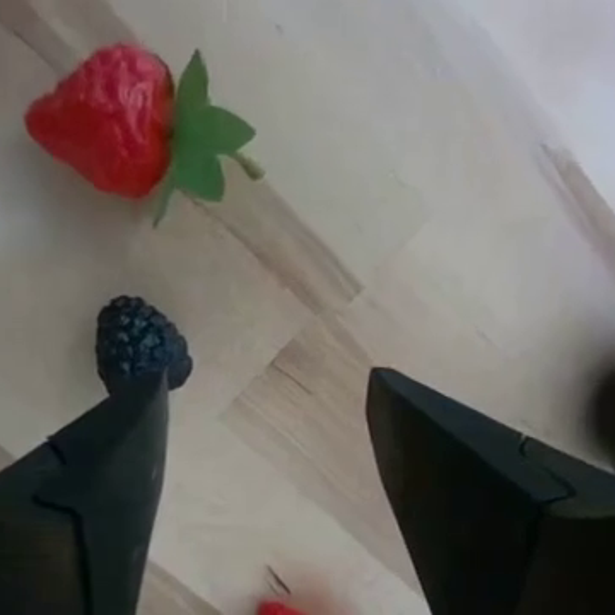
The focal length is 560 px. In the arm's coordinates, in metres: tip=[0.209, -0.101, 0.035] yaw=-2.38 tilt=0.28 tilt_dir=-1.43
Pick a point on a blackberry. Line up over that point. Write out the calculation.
Blackberry: pixel (140, 347)
Spot straight below the gripper: (236, 347)
Error right in the picture ≈ -0.027 m
Error up in the picture ≈ 0.005 m
Picture right, in the arm's axes = (cos(yaw), sin(yaw)) = (cos(-2.38), sin(-2.38)) = (-0.724, -0.690)
Picture up, in the arm's axes = (-sin(yaw), cos(yaw)) = (0.690, -0.724)
Move = error right · picture right + error up · picture up = -0.027 · (-0.724, -0.690) + 0.005 · (0.690, -0.724) = (0.023, 0.015) m
Target = tip + move = (0.209, -0.101) + (0.023, 0.015) = (0.232, -0.086) m
Distance to move = √(0.023² + 0.015²) = 0.027 m
Lined up to begin with (within 0.02 m)? 0.027 ≥ 0.02, so no
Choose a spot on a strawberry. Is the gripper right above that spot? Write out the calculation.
Strawberry: pixel (137, 134)
Spot straight below the gripper: (236, 347)
Error right in the picture ≈ -0.027 m
Error up in the picture ≈ 0.052 m
Picture right, in the arm's axes = (cos(yaw), sin(yaw)) = (cos(-2.38), sin(-2.38)) = (-0.724, -0.690)
Picture up, in the arm's axes = (-sin(yaw), cos(yaw)) = (0.690, -0.724)
Move = error right · picture right + error up · picture up = -0.027 · (-0.724, -0.690) + 0.052 · (0.690, -0.724) = (0.055, -0.019) m
Target = tip + move = (0.209, -0.101) + (0.055, -0.019) = (0.264, -0.120) m
Distance to move = √(0.055² + (-0.019)²) = 0.058 m
Lined up (within 0.02 m)? 0.058 ≥ 0.02, so no
